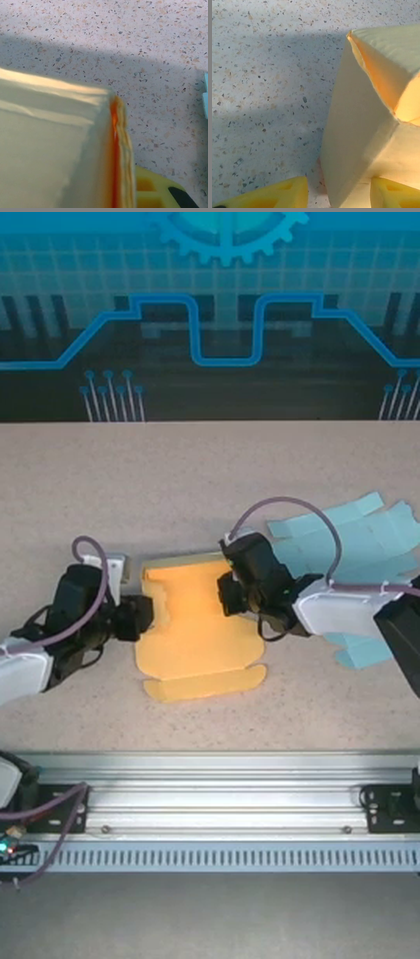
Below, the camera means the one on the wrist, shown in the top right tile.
Relative to the camera, the paper box near <377, 120> sits at a depth of 71 millimetres.
The paper box near <377, 120> is positioned to the gripper's right.
Per the wrist feed, pointing the jaws at the paper box near <377, 120> needs a move up.
